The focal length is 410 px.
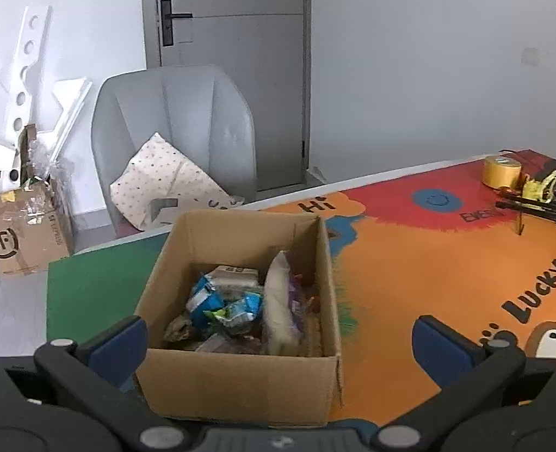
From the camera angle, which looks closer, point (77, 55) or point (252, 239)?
point (252, 239)

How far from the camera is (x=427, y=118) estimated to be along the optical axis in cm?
140.2

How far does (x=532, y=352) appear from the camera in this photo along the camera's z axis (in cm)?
36.7

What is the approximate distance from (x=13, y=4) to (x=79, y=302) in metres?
1.672

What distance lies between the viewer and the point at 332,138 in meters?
2.075

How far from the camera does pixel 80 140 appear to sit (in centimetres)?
172.1

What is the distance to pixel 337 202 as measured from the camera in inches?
26.67

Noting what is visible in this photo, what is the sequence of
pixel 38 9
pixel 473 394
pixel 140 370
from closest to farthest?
pixel 473 394, pixel 140 370, pixel 38 9

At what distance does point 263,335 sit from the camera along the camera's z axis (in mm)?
342

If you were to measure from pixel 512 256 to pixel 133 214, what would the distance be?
2.861 feet

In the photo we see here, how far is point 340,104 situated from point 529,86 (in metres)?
1.064

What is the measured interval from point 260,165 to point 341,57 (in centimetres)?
77.5

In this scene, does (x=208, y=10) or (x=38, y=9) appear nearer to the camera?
(x=38, y=9)

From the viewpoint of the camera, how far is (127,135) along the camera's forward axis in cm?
106.1

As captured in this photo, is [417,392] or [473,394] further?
[417,392]

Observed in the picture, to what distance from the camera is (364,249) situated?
55.3 cm

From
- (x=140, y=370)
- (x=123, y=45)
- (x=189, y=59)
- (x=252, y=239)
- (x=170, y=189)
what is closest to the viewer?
(x=140, y=370)

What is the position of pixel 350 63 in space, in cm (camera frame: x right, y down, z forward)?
(33.5, -75.3, 175.7)

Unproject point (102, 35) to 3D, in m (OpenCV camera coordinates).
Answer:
(-0.808, -0.872, 1.588)

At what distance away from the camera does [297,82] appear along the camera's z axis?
212.9 centimetres

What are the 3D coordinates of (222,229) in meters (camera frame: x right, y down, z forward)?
(-0.061, 0.004, 0.441)

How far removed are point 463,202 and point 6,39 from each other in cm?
188.6

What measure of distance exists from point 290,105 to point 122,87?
1.264 m
